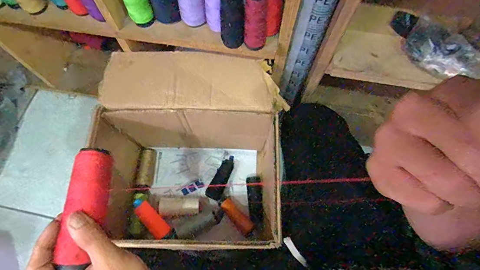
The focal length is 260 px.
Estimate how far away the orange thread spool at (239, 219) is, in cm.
70.6
